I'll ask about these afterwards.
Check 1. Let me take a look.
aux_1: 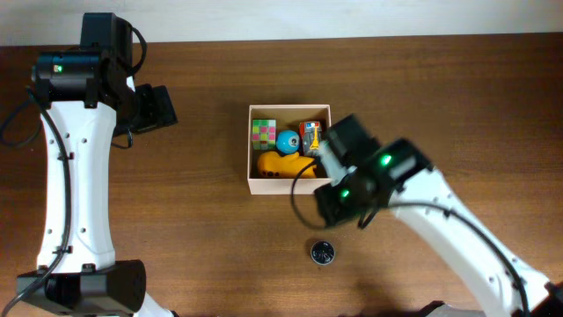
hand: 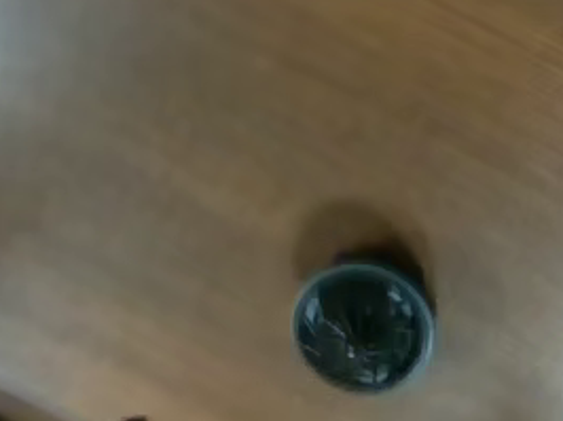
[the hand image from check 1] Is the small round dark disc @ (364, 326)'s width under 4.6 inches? Yes
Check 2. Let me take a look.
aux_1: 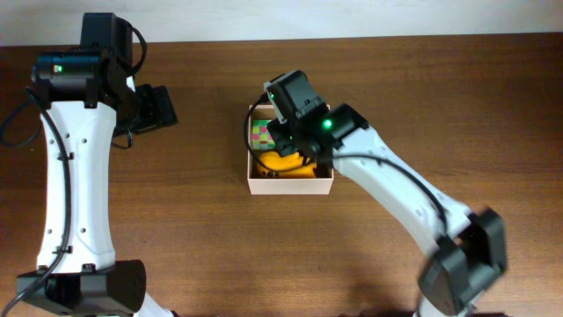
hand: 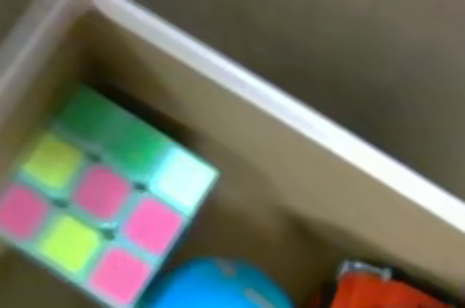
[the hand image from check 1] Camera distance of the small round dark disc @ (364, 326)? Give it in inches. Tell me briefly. The small round dark disc @ (364, 326) lies at roughly 9.7 inches from the camera.
